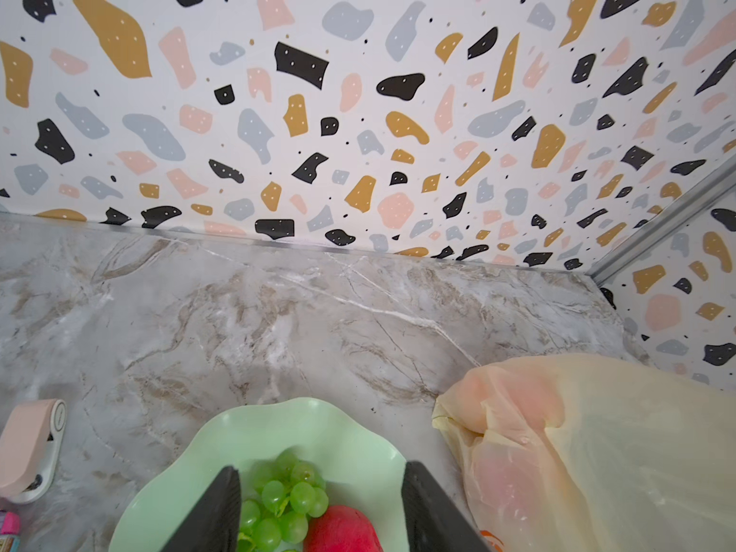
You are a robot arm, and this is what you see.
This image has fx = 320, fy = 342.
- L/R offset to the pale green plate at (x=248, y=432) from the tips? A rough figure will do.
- 6 centimeters left
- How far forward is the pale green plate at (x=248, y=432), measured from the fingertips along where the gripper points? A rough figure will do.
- 11 centimeters
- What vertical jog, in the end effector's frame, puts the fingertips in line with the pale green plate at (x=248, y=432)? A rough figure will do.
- 11 centimeters down
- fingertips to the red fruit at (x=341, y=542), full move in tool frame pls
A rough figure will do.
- 1 centimeter right; 15 centimeters down; 6 centimeters forward
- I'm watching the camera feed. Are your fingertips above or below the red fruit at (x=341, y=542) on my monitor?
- above
